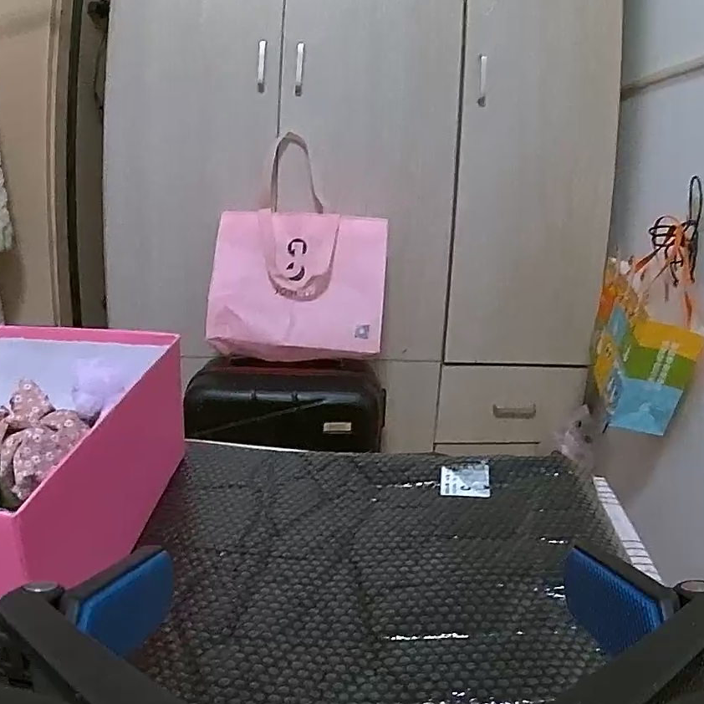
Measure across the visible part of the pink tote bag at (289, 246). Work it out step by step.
Actual span ≈ 31.5 cm
Endpoints: (217, 241), (386, 254)
Apparent span = sqrt((386 - 217)^2 + (254 - 241)^2) = 169 px
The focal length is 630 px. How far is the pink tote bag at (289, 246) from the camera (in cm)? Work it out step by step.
Distance from the camera = focal length * actual span / apparent span = 630 * 31.5 / 169 = 117.4 cm
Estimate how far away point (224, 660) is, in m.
0.32
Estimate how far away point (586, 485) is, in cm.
52.1
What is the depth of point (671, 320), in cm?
88.7
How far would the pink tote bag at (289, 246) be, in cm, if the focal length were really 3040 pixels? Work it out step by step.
Distance from the camera = focal length * actual span / apparent span = 3040 * 31.5 / 169 = 566.6 cm
